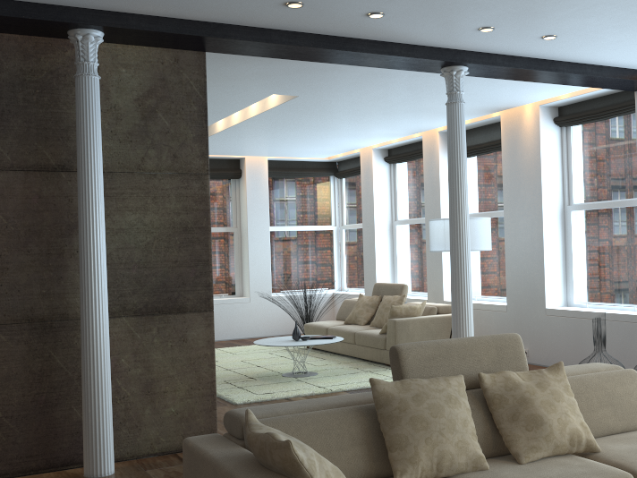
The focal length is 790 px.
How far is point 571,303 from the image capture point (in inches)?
357

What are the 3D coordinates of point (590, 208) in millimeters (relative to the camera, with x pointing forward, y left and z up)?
(8752, -3045, 345)

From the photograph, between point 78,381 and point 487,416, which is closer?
point 487,416

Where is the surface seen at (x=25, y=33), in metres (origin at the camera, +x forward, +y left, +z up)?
(5.28, 1.91, 1.34)

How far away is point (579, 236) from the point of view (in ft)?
29.3

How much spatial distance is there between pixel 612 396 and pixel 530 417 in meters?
0.74

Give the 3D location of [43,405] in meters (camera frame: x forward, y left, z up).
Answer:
(5.34, 1.82, -1.10)

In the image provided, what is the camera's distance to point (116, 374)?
555 cm

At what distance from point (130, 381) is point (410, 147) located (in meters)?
7.40

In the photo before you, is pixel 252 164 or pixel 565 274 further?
pixel 252 164

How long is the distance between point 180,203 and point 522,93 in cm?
420

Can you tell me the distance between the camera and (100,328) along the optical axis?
205 inches

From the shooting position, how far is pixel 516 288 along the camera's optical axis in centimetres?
943

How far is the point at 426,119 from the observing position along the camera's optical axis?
9.78 m

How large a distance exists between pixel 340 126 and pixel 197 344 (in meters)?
5.04

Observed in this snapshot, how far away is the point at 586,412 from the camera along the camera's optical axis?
4.10 meters

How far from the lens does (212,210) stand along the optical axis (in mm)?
13345

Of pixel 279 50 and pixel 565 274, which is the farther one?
pixel 565 274

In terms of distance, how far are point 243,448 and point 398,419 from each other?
0.70 meters

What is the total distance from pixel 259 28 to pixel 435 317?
4847 millimetres

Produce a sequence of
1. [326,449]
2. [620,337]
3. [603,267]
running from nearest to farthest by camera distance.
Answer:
1. [326,449]
2. [620,337]
3. [603,267]

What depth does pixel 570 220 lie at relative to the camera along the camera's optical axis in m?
9.05

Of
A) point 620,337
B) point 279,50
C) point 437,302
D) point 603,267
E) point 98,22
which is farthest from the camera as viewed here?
point 437,302
